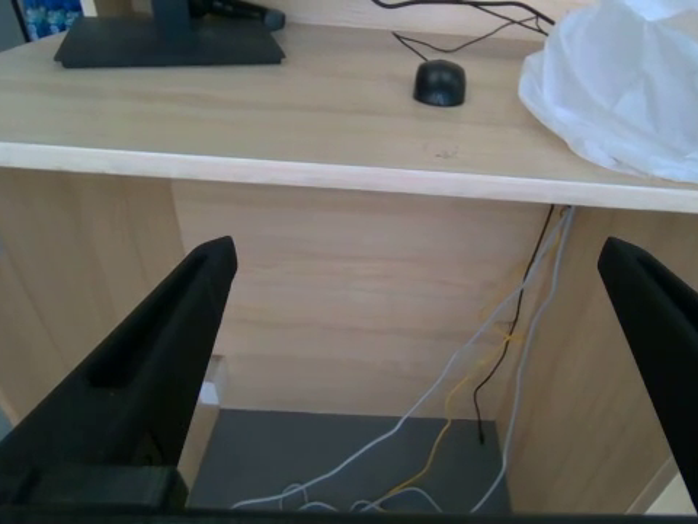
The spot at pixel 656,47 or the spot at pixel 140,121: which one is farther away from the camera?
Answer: The spot at pixel 140,121
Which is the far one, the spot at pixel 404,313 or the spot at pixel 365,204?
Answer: The spot at pixel 404,313
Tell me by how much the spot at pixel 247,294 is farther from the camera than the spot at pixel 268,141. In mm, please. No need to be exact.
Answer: About 655 mm
